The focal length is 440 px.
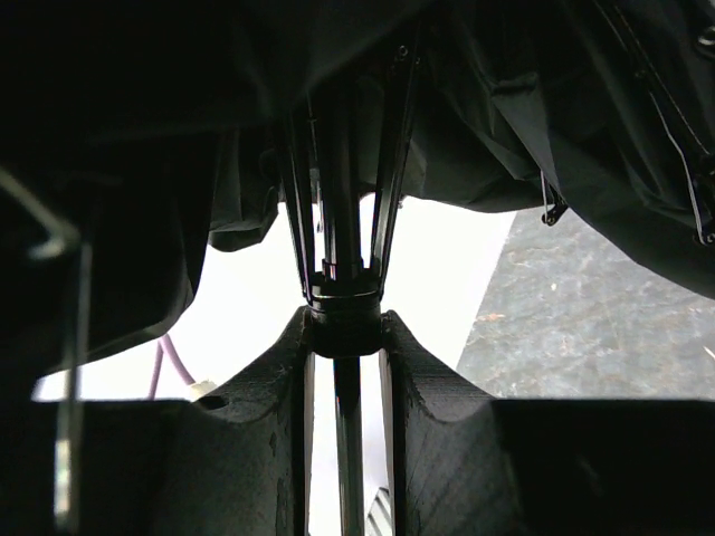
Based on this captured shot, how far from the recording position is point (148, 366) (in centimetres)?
62.4

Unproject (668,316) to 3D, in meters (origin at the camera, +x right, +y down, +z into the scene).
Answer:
(0.274, 0.041, 0.379)

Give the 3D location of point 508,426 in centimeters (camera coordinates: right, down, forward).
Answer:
(1.2, 1.2, 3.4)

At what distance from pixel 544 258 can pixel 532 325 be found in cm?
9.5

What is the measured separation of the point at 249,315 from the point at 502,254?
0.40 meters

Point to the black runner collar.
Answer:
(344,310)

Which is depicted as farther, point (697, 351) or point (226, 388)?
point (697, 351)

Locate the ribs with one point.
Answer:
[393,168]

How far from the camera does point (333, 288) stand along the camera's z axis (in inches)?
5.01

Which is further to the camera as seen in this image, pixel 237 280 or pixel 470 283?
pixel 470 283

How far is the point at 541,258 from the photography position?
584mm

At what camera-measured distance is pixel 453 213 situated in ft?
2.41

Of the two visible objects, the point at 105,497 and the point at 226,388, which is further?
the point at 226,388

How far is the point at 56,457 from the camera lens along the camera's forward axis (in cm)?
3.2

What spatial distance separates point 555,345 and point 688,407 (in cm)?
50.4

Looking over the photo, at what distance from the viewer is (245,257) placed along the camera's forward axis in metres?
0.66

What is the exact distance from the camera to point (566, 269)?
525mm

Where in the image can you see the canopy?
(536, 123)

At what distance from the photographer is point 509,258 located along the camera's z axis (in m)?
0.65

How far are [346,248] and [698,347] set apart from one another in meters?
0.36
